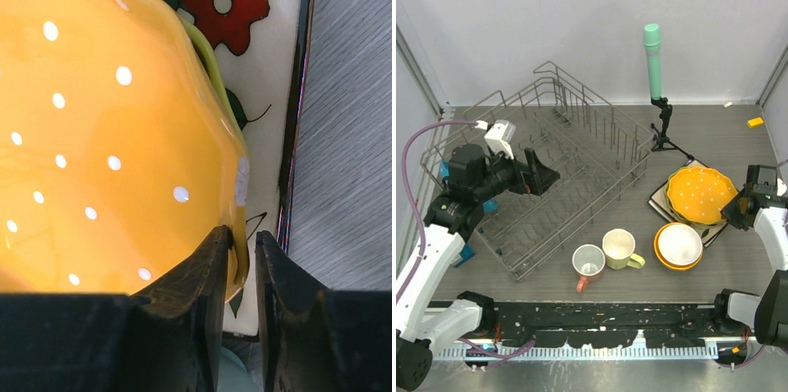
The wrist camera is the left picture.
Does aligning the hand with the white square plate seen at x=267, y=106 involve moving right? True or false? True.
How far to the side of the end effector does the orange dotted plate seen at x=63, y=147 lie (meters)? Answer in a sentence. In the left-right direction, the orange dotted plate seen at x=63, y=147 is displaced from the claw by 0.084m left.
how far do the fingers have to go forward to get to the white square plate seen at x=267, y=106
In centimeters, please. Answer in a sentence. Moving straight along its axis, the tool tip reaches the level of the white square plate seen at x=267, y=106 after 5.1cm.
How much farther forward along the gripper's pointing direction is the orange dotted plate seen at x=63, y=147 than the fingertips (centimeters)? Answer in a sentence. Moving straight along its axis, the tool tip reaches the level of the orange dotted plate seen at x=63, y=147 after 4.1cm.
